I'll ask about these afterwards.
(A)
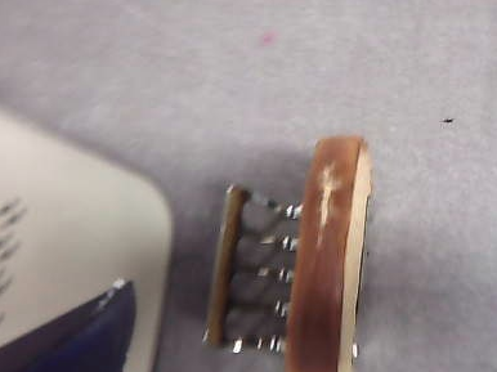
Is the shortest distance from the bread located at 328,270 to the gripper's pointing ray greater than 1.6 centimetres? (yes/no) Yes.
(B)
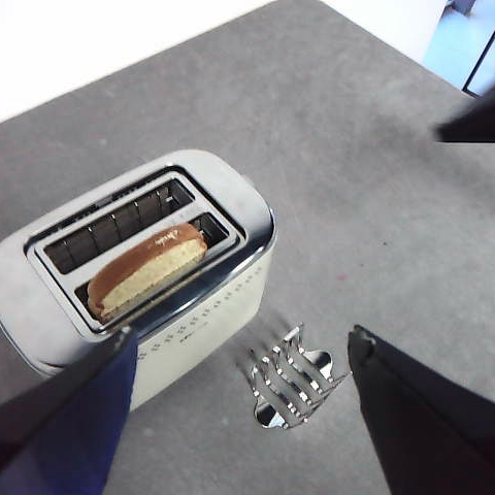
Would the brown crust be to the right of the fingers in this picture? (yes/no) No.
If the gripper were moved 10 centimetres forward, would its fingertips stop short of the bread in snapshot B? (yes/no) Yes.
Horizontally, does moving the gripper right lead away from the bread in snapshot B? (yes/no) Yes.
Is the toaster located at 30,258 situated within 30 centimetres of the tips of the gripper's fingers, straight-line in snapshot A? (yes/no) Yes.
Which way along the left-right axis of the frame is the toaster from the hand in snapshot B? Left.
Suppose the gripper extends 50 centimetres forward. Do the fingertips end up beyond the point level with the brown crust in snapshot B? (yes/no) Yes.
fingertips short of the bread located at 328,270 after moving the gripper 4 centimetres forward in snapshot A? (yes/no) Yes.
